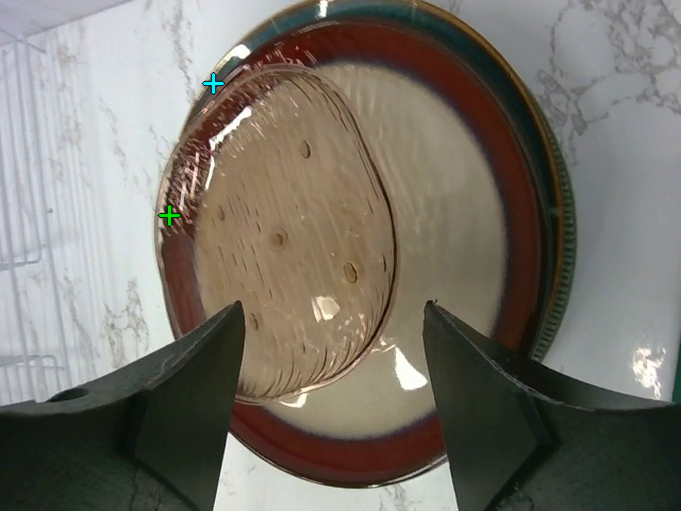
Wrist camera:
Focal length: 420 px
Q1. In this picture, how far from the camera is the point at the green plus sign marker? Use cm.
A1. 23.7

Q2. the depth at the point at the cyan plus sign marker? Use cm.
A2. 21.5

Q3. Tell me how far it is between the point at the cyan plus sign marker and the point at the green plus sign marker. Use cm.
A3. 7.7

